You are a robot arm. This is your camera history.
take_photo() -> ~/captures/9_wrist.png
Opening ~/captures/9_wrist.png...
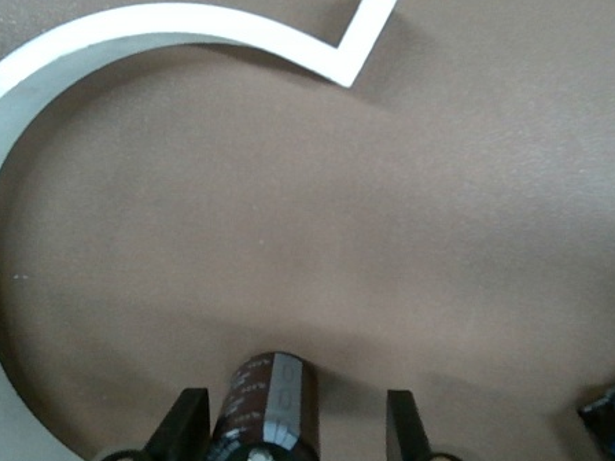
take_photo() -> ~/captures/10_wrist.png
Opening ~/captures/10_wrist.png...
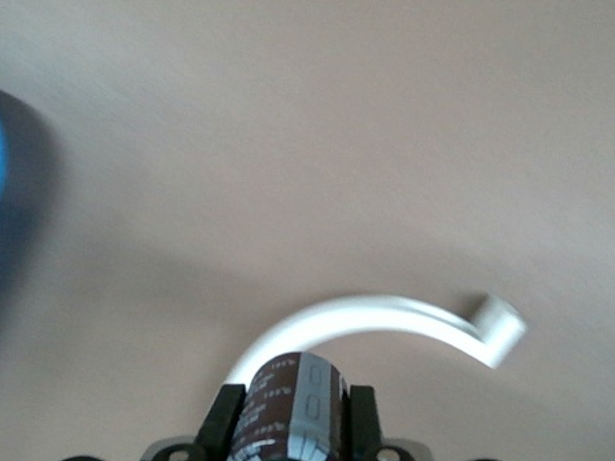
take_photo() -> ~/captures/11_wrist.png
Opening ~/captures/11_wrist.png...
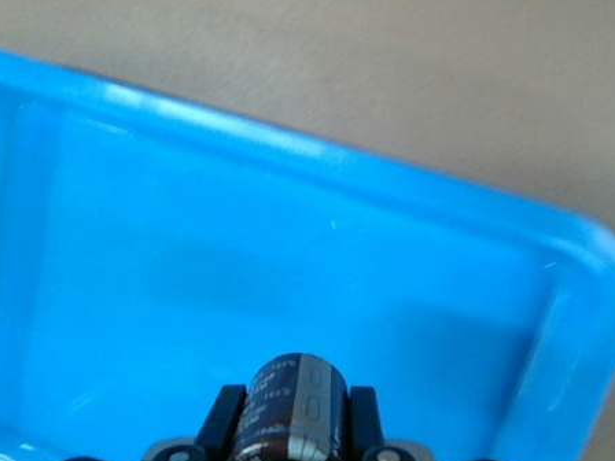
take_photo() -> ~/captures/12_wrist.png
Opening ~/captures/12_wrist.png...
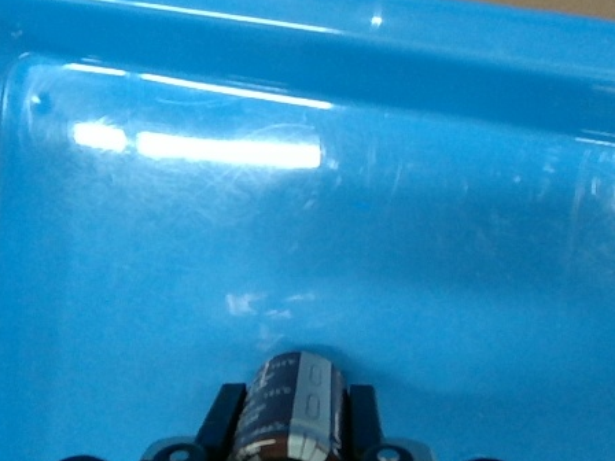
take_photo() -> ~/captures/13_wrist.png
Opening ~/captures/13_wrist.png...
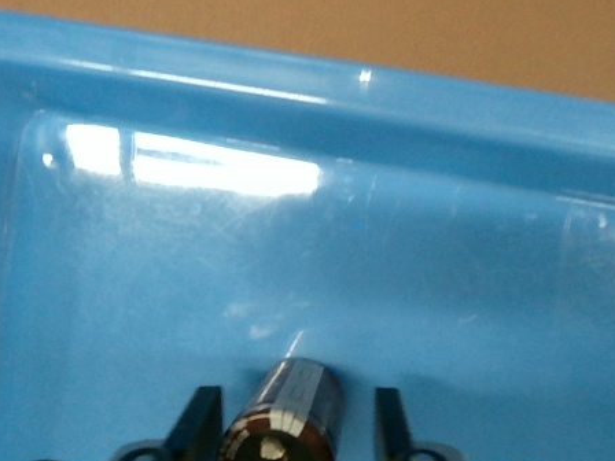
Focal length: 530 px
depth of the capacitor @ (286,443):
12.7 cm.
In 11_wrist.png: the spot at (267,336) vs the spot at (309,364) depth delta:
11.3 cm.
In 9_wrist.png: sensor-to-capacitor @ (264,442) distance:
11.9 cm.
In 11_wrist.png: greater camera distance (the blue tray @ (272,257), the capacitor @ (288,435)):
The blue tray.
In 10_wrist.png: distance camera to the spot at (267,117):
24.8 cm.
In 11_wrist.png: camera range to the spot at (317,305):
26.1 cm.
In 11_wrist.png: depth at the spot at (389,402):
26.1 cm.
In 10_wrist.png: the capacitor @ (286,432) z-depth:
12.1 cm.
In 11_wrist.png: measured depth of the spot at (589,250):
19.9 cm.
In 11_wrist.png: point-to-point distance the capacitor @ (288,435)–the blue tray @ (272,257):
14.7 cm.
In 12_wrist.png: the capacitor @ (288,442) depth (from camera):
11.6 cm.
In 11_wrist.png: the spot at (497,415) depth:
25.0 cm.
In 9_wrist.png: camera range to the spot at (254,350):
16.9 cm.
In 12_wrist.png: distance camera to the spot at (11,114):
17.6 cm.
